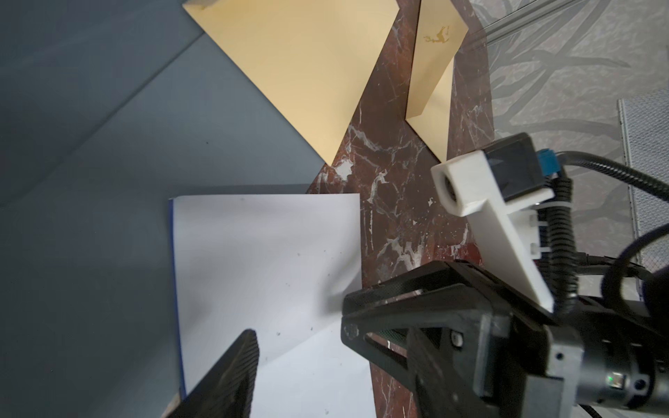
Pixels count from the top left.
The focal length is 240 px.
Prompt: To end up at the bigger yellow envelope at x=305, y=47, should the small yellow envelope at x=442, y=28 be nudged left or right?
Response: left

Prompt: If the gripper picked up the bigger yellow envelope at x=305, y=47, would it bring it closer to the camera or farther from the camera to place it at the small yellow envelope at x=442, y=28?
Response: farther

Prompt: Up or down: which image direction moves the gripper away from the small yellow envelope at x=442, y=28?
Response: down

